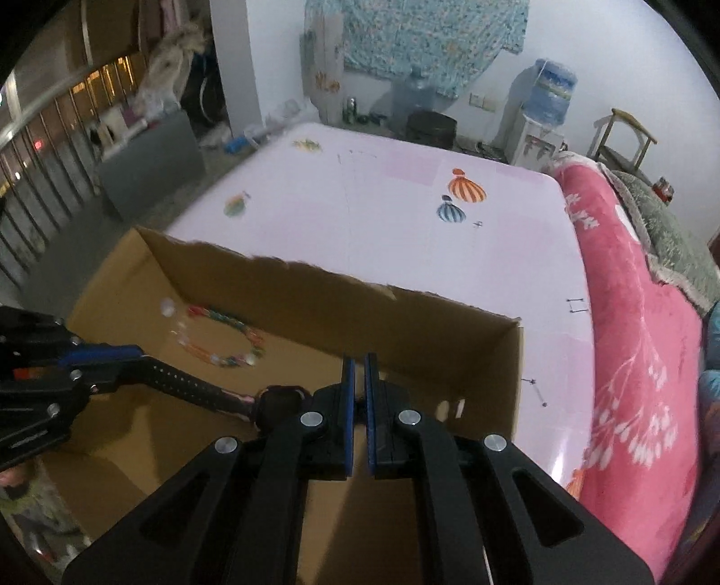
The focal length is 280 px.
Q: Is the point at (518, 268) farther from the camera than the point at (382, 511), or is it the other way around?
[A] the point at (518, 268)
[B] the point at (382, 511)
A: [A]
Q: Relative to the camera, is the point at (224, 104) farther off than the point at (407, 227)?
[A] No
[B] Yes
A: [B]
Q: For this image, is the point at (443, 294) less than 10 centimeters away from the camera?
[A] No
[B] Yes
A: [A]
